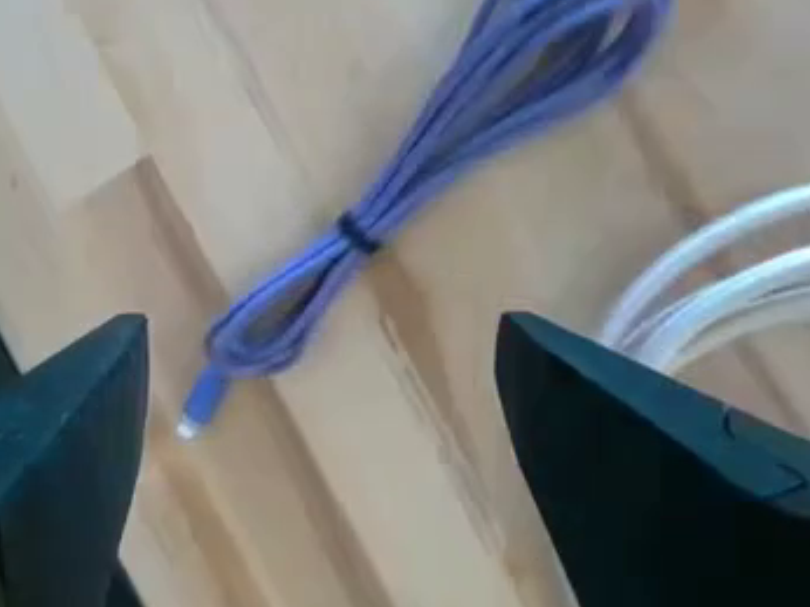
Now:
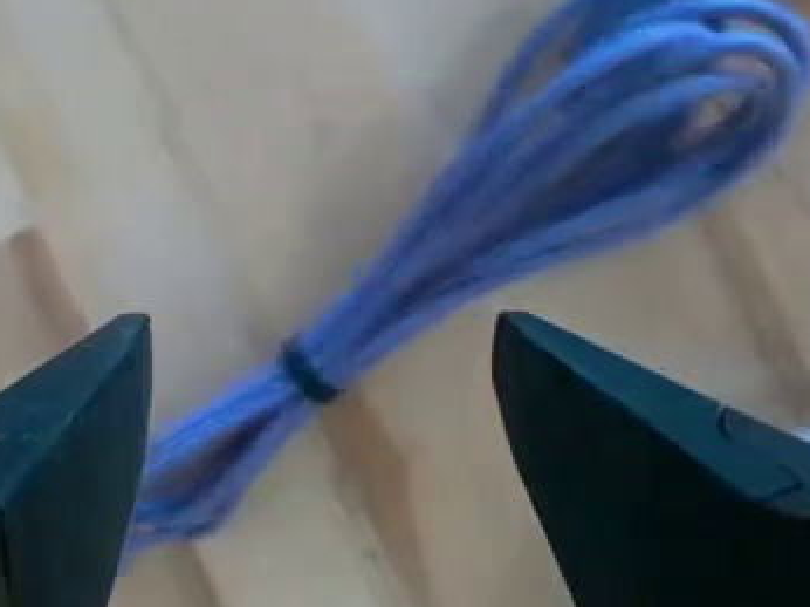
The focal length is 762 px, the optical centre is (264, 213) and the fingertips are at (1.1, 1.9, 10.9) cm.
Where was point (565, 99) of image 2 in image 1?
[518, 20]
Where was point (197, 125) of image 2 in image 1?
[268, 70]
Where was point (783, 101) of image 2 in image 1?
[659, 14]
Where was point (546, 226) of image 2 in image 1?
[516, 108]
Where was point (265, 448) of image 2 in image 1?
[326, 291]
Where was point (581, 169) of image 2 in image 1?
[537, 66]
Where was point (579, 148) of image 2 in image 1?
[534, 51]
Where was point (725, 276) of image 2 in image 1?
[638, 138]
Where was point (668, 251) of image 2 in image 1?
[599, 121]
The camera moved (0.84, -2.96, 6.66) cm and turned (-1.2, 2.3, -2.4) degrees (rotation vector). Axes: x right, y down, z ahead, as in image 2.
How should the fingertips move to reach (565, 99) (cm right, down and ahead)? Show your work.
Same point in image 1: (518, 20)
Lens distortion: small
Corrected for the turn = (518, 20) rotated by (1.2, -2.3, 2.4) degrees = (494, 16)
Shift in y = 16 − 99 = -83 px
Pixels from centre = 16 − 213 = -197 px
Depth = (focal length × move down − pixels from centre × move ahead) ÷ shift = (762 × (-2.96) − (-197) × 6.66) ÷ (-83) = (-2255.52 − (-1312.02)) ÷ (-83) = -943.5 ÷ (-83) = 11.4 cm
Right of the camera = (x − centre x) × depth ÷ focal length = (565 − 264) × 11.4 ÷ 762 = 4.5 cm
Down from the camera = (y − centre y) × depth ÷ focal length = (99 − 213) × 11.4 ÷ 762 = -1.7 cm
Offset = (right, down, depth) − fingertips = (4.5, -1.7, 11.4) − (1.1, 1.9, 10.9) = (3.4, -3.6, 0.5) cm
Would closing now pinch that exact spot? no
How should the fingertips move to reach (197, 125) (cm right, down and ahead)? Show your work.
Same point in image 1: (268, 70)
Lens distortion: small
Corrected for the turn = (268, 70) rotated by (1.2, -2.3, 2.4) degrees = (244, 53)
Shift in y = 53 − 125 = -72 px
Pixels from centre = 53 − 213 = -160 px
Depth = (focal length × move down − pixels from centre × move ahead) ÷ shift = (762 × (-2.96) − (-160) × 6.66) ÷ (-72) = (-2255.52 − (-1065.6)) ÷ (-72) = -1189.92 ÷ (-72) = 16.5 cm
Right of the camera = (x − centre x) × depth ÷ focal length = (197 − 264) × 16.5 ÷ 762 = -1.5 cm
Down from the camera = (y − centre y) × depth ÷ focal length = (125 − 213) × 16.5 ÷ 762 = -1.9 cm
Offset = (right, down, depth) − fingertips = (-1.5, -1.9, 16.5) − (1.1, 1.9, 10.9) = (-2.6, -3.8, 5.6) cm
Would closing now pinch that exact spot? no
